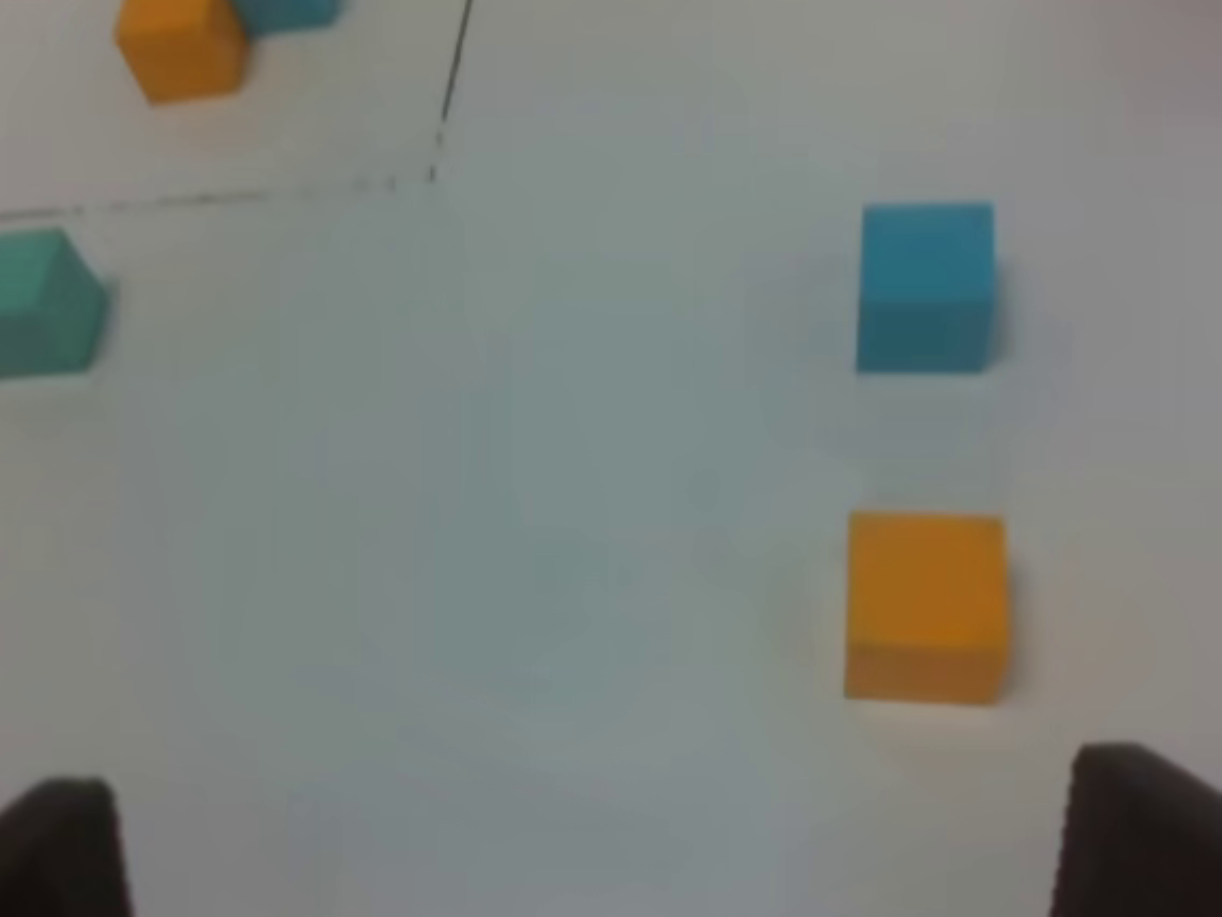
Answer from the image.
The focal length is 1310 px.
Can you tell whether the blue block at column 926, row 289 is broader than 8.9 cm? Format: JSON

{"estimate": false}

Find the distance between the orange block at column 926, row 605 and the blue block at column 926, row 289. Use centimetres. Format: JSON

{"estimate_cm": 10.9}

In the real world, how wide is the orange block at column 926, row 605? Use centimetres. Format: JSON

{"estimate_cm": 4.1}

